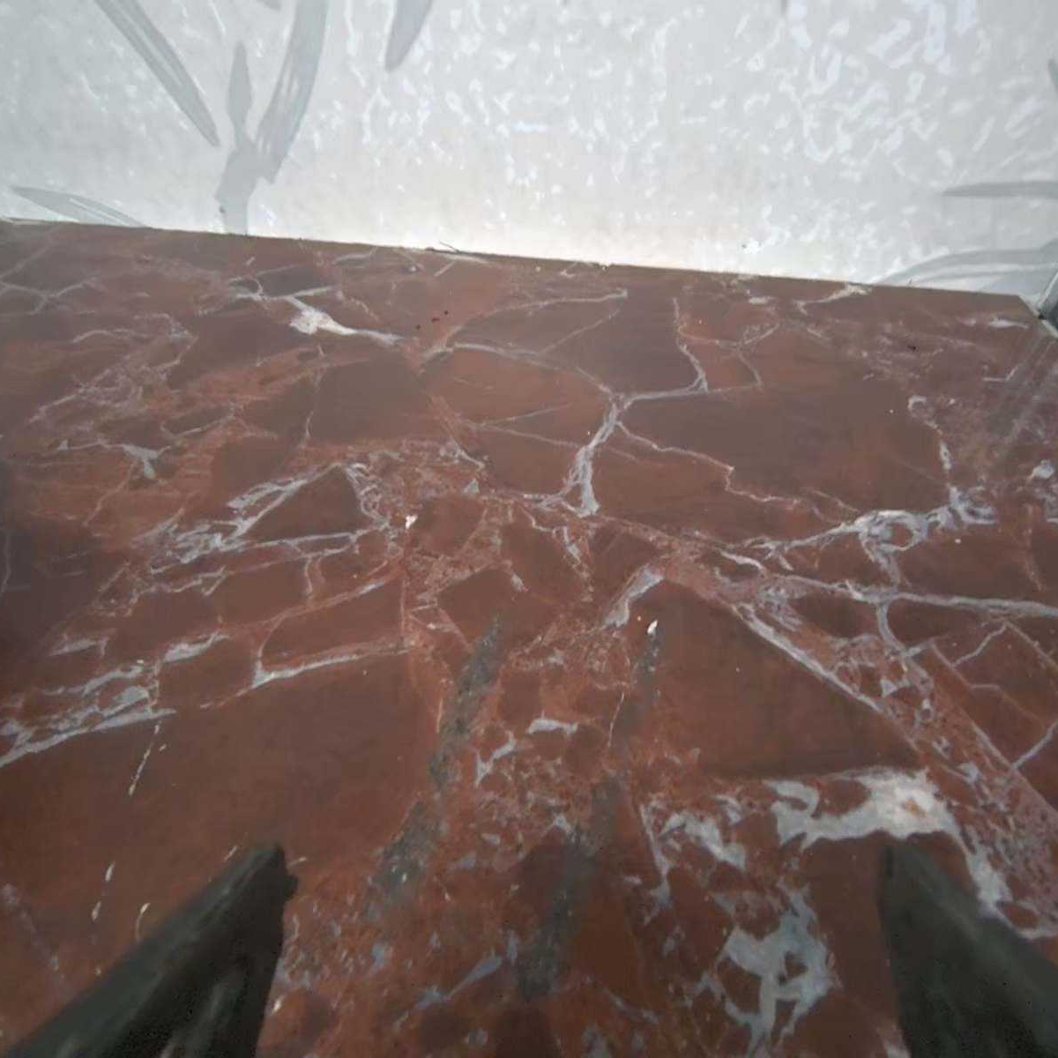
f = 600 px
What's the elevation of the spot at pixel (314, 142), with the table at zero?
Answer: 4.4 cm
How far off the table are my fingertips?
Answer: 6.6 cm
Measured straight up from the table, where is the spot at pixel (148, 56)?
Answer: 8.4 cm
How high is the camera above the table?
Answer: 16.9 cm
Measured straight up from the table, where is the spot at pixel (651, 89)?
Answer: 8.4 cm
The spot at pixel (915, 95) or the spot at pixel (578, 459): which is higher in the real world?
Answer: the spot at pixel (915, 95)
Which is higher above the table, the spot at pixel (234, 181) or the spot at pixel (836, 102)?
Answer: the spot at pixel (836, 102)
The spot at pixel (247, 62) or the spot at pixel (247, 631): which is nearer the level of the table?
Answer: the spot at pixel (247, 631)
